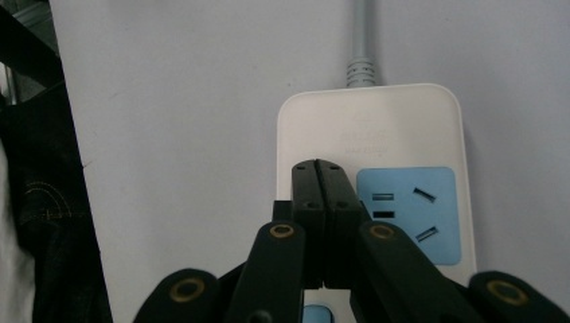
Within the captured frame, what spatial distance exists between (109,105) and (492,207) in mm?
209

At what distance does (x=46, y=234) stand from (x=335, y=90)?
30.5cm

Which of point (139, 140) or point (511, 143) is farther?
point (139, 140)

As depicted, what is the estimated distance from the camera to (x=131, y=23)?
7.19 inches

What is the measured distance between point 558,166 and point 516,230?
0.032 m

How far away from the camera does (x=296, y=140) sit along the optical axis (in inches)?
4.63

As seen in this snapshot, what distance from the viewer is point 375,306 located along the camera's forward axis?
6.1 centimetres

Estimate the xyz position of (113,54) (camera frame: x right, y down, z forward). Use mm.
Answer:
(-107, -68, 182)

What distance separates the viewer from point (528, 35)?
13.1cm

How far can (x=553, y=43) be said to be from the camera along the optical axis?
0.421 feet

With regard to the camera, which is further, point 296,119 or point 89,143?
point 89,143

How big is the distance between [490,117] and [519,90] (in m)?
0.017

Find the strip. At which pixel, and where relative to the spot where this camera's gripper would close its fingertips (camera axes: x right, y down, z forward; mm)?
(369, 124), offset (24, -23, 0)

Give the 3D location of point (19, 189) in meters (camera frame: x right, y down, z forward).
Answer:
(-0.253, 0.026, 0.277)

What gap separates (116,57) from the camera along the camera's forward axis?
181mm

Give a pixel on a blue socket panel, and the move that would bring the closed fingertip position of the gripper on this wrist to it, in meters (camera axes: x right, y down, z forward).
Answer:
[418, 217], offset (0.039, 0.011, -0.010)

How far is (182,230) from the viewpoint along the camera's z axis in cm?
15.2

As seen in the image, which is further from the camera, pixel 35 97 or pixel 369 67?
pixel 35 97

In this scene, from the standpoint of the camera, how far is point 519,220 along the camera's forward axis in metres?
0.120
